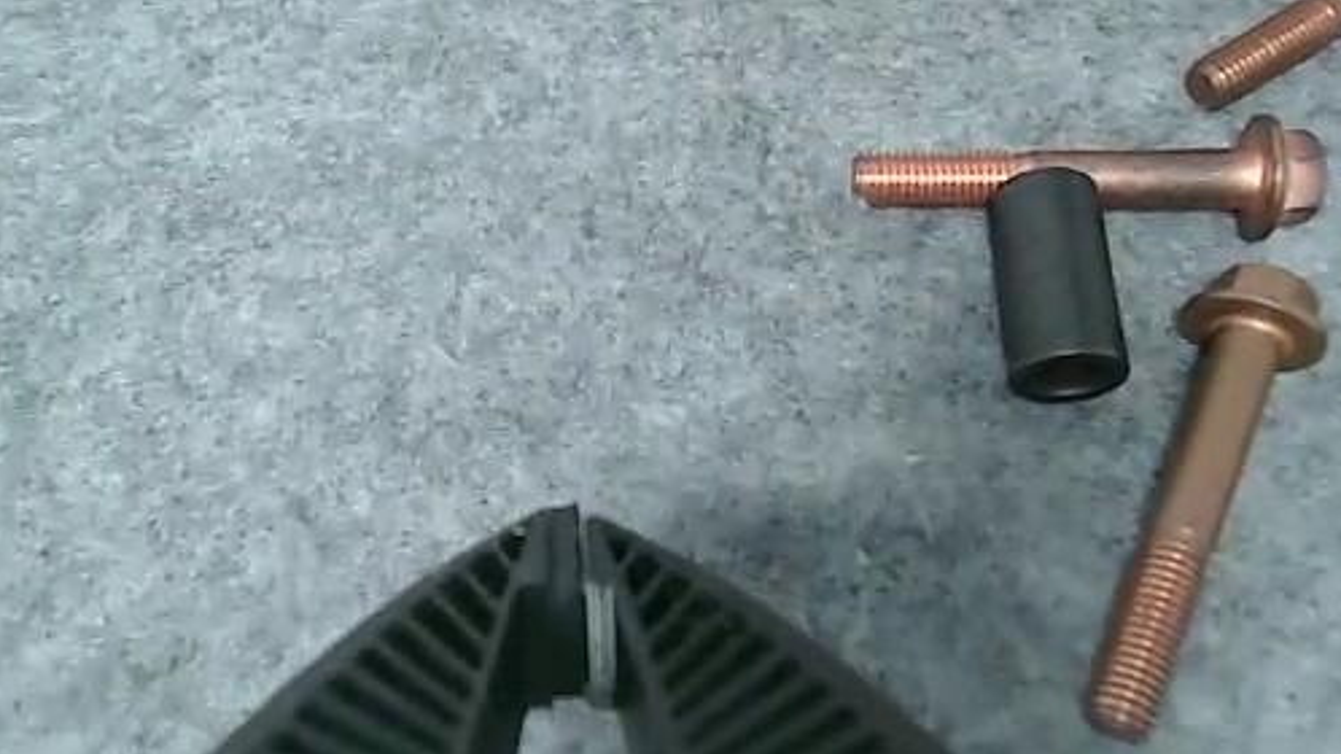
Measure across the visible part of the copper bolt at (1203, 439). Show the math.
True span ≈ 6.5 cm
Opposite edges: (1086, 698), (1281, 269)
Apparent span = √((1281 - 1086)² + (698 - 269)²) = 471 px
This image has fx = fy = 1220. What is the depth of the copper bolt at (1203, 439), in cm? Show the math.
Distance from the camera = focal length · true span / apparent span = 1220 · 6.5 / 471 = 16.8 cm
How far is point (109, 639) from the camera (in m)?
0.164
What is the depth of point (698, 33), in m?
0.204
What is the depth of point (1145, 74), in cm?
19.5
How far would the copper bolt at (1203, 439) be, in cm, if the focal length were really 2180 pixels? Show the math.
Distance from the camera = focal length · true span / apparent span = 2180 · 6.5 / 471 = 30.1 cm
